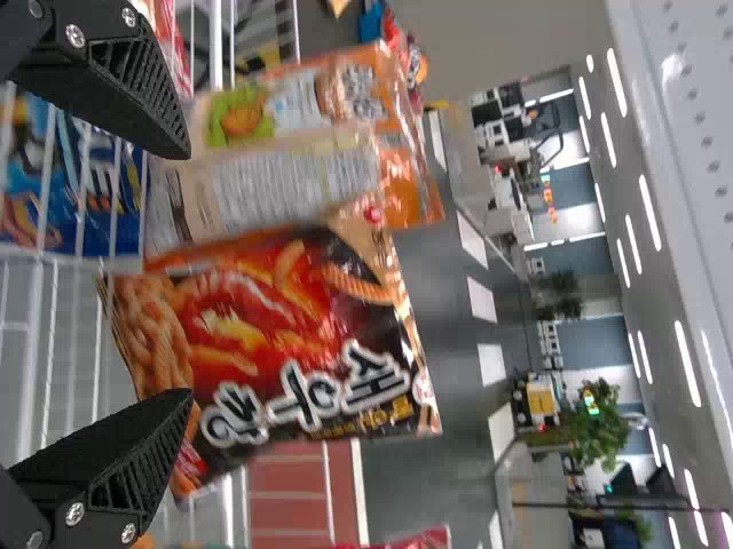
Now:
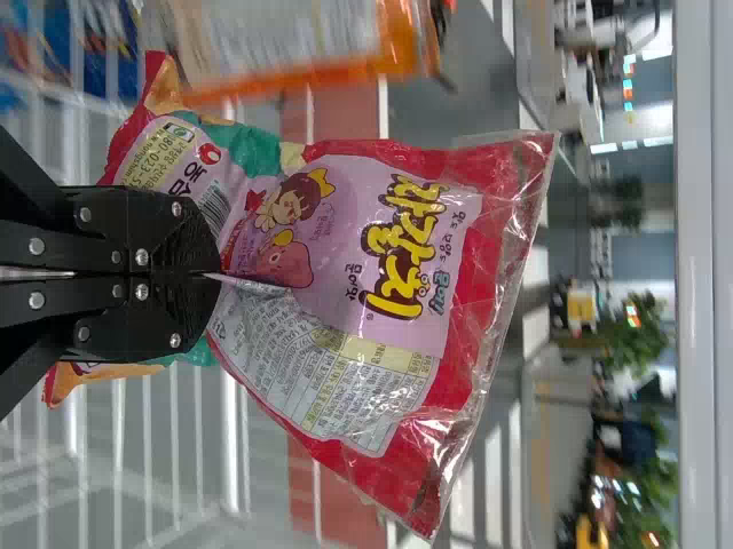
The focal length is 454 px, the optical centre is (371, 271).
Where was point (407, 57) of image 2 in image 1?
[410, 211]
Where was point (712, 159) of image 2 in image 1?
[705, 292]
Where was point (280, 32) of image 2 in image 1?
[288, 193]
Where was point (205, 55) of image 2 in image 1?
[213, 216]
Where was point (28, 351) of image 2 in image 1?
on the gripper
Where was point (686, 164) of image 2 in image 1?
[683, 297]
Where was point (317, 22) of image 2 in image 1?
[325, 183]
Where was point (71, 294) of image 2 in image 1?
on the gripper
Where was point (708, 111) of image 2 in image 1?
[690, 251]
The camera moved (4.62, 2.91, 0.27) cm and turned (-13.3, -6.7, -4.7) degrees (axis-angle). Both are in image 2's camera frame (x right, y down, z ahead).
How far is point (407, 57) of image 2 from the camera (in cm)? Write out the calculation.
Match in image 1: (410, 211)
Lens distortion: small
Corrected for the turn = (410, 211) rotated by (13.3, 6.7, 4.7) degrees = (478, 102)
Disparity in x = 478 - 407 = 71 px
Pixels from centre = 478 - 371 = 107 px
Depth = (focal length * move right - pixels from centre * move ahead) / disparity = (454 * 4.62 - 107 * 0.27) / 71 = (2097.48 - 28.89) / 71 = 2068.59 / 71 = 29.1 cm
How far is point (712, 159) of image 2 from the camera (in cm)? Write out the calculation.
Match in image 1: (705, 292)
Lens distortion: small
Corrected for the turn = (705, 292) rotated by (13.3, 6.7, 4.7) degrees = (800, 215)
Disparity in x = 800 - 712 = 88 px
Pixels from centre = 800 - 371 = 429 px
Depth = (focal length * move right - pixels from centre * move ahead) / disparity = (454 * 4.62 - 429 * 0.27) / 88 = (2097.48 - 115.83) / 88 = 1981.65 / 88 = 22.5 cm
